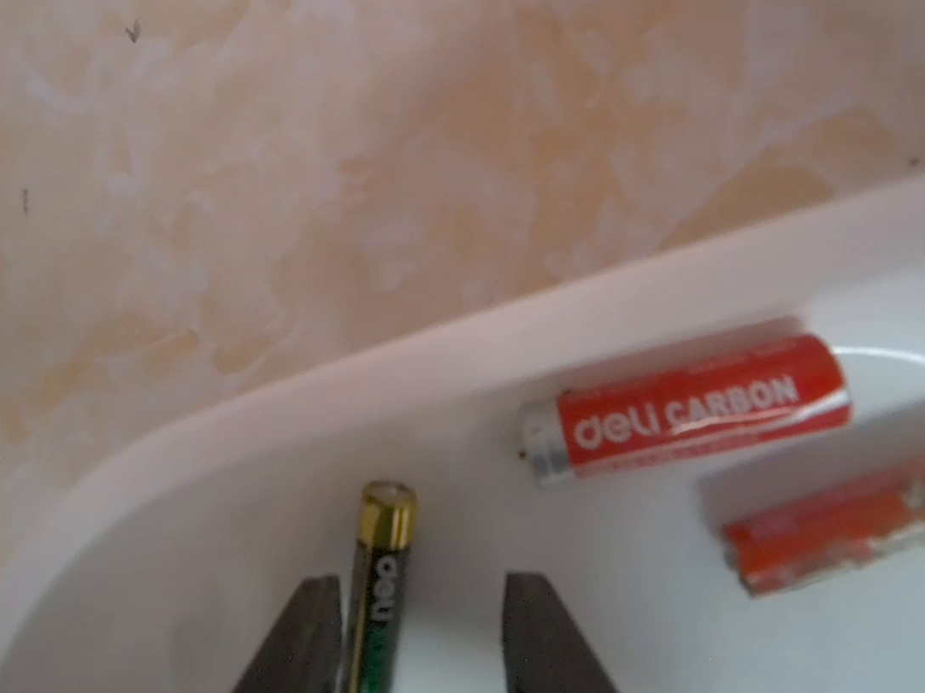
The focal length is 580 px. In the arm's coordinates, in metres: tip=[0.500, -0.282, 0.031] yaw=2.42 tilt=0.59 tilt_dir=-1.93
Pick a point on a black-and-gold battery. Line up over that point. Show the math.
Black-and-gold battery: at (379, 607)
Spot straight below the gripper: (439, 562)
Gap right in the image: about -0.010 m
Gap up in the image: about -0.006 m
Image right, in the arm's axes = (cos(yaw), sin(yaw)) = (cos(2.42), sin(2.42)) = (-0.751, 0.661)
Image up, in the arm's axes = (-sin(yaw), cos(yaw)) = (-0.661, -0.751)
Move = gap right * image right + gap up * image up = -0.010 * (-0.751, 0.661) + (-0.006) * (-0.661, -0.751) = (0.011, -0.002) m
Goal = tip + move = (0.500, -0.282) + (0.011, -0.002) = (0.511, -0.284) m
Distance to move = sqrt(0.011^2 + (-0.002)^2) = 0.011 m
Lined up to begin with (within 0.02 m)? 0.011 < 0.02, so yes
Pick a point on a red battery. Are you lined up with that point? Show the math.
Red battery: at (687, 410)
Spot straight below the gripper: (439, 562)
Gap right in the image: about 0.044 m
Gap up in the image: about 0.030 m
Image right, in the arm's axes = (cos(yaw), sin(yaw)) = (cos(2.42), sin(2.42)) = (-0.751, 0.661)
Image up, in the arm's axes = (-sin(yaw), cos(yaw)) = (-0.661, -0.751)
Move = gap right * image right + gap up * image up = 0.044 * (-0.751, 0.661) + 0.030 * (-0.661, -0.751) = (-0.053, 0.007) m
Goal = tip + move = (0.500, -0.282) + (-0.053, 0.007) = (0.447, -0.275) m
Distance to move = sqrt((-0.053)^2 + 0.007^2) = 0.053 m
Lined up (within 0.02 m)? 0.053 >= 0.02, so no
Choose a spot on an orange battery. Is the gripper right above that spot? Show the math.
Orange battery: at (885, 514)
Spot straight below the gripper: (439, 562)
Gap right in the image: about 0.072 m
Gap up in the image: about 0.015 m
Image right, in the arm's axes = (cos(yaw), sin(yaw)) = (cos(2.42), sin(2.42)) = (-0.751, 0.661)
Image up, in the arm's axes = (-sin(yaw), cos(yaw)) = (-0.661, -0.751)
Move = gap right * image right + gap up * image up = 0.072 * (-0.751, 0.661) + 0.015 * (-0.661, -0.751) = (-0.064, 0.036) m
Goal = tip + move = (0.500, -0.282) + (-0.064, 0.036) = (0.436, -0.246) m
Distance to move = sqrt((-0.064)^2 + 0.036^2) = 0.073 m
Lined up (within 0.02 m)? 0.073 >= 0.02, so no
